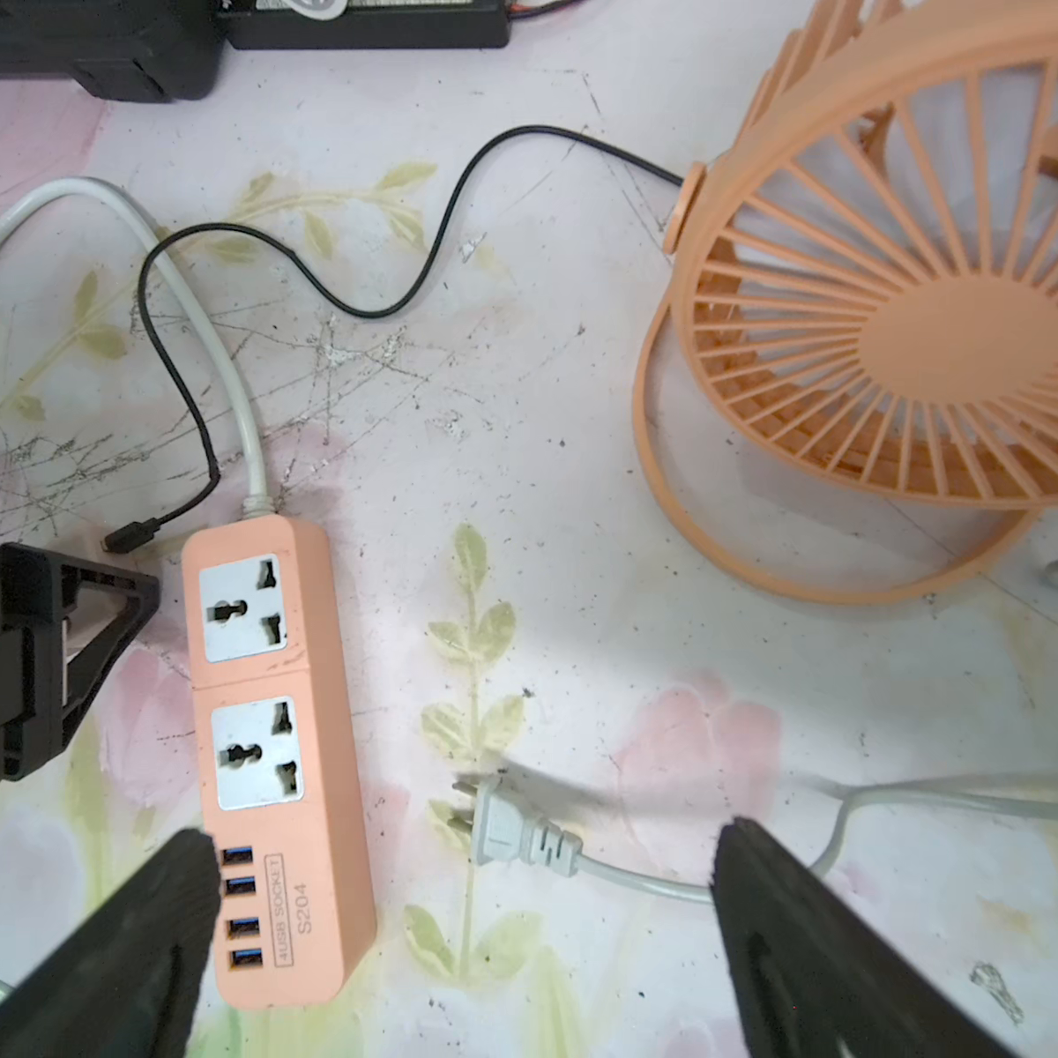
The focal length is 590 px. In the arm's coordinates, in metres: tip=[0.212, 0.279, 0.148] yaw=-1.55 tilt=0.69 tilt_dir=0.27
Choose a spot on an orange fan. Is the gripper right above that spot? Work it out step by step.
Orange fan: pixel (993, 236)
Spot straight below the gripper: (535, 734)
Gap right in the picture: about 0.103 m
Gap up in the picture: about 0.106 m
Picture right, in the arm's axes = (cos(yaw), sin(yaw)) = (cos(-1.55), sin(-1.55)) = (0.021, -1.000)
Picture up, in the arm's axes = (-sin(yaw), cos(yaw)) = (1.000, 0.021)
Move = gap right * picture right + gap up * picture up = 0.103 * (0.021, -1.000) + 0.106 * (1.000, 0.021) = (0.108, -0.101) m
Target = tip + move = (0.212, 0.279) + (0.108, -0.101) = (0.320, 0.178) m
Distance to move = sqrt(0.108^2 + (-0.101)^2) = 0.148 m
Lined up (within 0.02 m)? 0.148 >= 0.02, so no
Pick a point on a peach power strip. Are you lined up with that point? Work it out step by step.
Peach power strip: pixel (276, 740)
Spot straight below the gripper: (535, 734)
Gap right in the picture: about -0.091 m
Gap up in the picture: about -0.001 m
Picture right, in the arm's axes = (cos(yaw), sin(yaw)) = (cos(-1.55), sin(-1.55)) = (0.021, -1.000)
Picture up, in the arm's axes = (-sin(yaw), cos(yaw)) = (1.000, 0.021)
Move = gap right * picture right + gap up * picture up = -0.091 * (0.021, -1.000) + (-0.001) * (1.000, 0.021) = (-0.003, 0.091) m
Target = tip + move = (0.212, 0.279) + (-0.003, 0.091) = (0.209, 0.370) m
Distance to move = sqrt((-0.003)^2 + 0.091^2) = 0.091 m
Lined up (within 0.02 m)? 0.091 >= 0.02, so no
